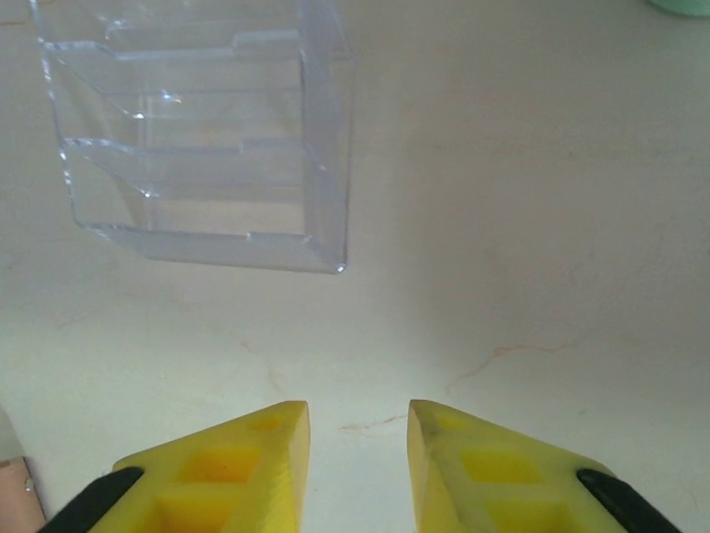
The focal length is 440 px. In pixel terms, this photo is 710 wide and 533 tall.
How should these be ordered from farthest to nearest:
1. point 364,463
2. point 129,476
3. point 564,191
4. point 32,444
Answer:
point 32,444
point 364,463
point 564,191
point 129,476

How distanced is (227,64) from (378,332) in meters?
0.142

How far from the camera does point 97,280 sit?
0.232 m

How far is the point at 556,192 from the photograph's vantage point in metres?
0.174

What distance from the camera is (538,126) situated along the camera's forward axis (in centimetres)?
17.3

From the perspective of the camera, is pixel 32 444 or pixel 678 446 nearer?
pixel 678 446

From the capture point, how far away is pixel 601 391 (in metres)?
0.179

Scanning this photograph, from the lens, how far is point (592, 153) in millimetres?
170

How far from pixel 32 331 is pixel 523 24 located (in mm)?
293

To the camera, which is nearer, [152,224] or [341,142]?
[341,142]

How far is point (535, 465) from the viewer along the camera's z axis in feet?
0.214

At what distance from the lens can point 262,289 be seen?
21.0cm

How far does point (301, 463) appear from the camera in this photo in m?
0.085

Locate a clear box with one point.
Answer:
(200, 144)

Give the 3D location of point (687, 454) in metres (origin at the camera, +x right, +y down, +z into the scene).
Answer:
(0.135, 0.076, 0.174)

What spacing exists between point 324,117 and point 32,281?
0.190 meters

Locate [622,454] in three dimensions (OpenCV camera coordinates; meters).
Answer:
(0.112, 0.078, 0.180)

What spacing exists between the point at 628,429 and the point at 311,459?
0.142 metres
